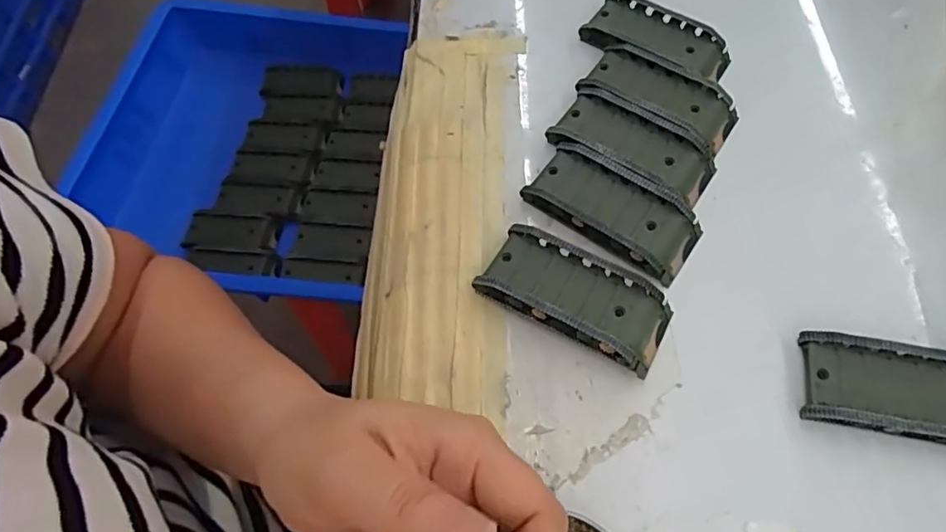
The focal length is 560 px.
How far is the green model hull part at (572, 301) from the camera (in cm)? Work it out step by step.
Edge pixels: (497, 251), (662, 338)
Physical size ≈ 9.7 cm
Apparent size = √((662 - 497)² + (338 - 251)²) = 187 px
Depth = focal length × physical size / apparent size = 560 × 9.7 / 187 = 29.0 cm
